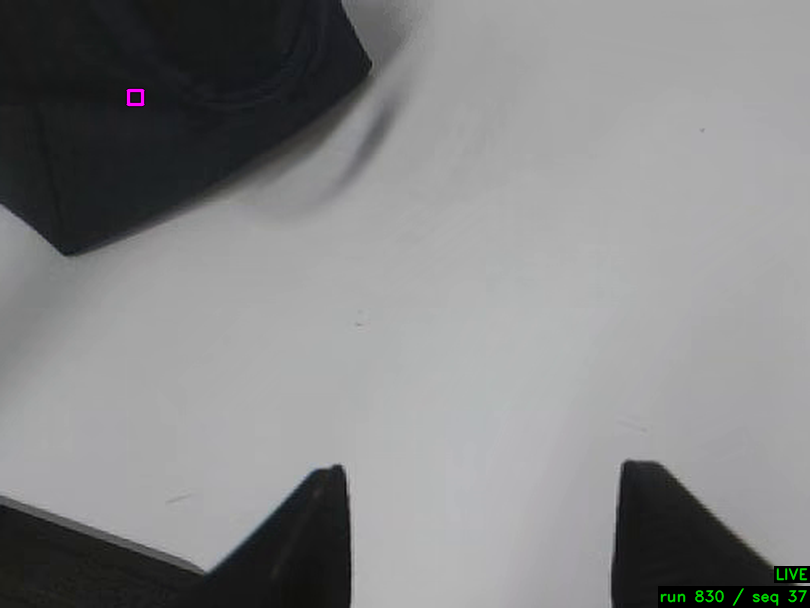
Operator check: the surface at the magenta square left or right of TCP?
Left
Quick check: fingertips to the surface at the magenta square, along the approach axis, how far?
~31.0 cm
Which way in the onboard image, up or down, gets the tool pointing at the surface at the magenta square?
Up
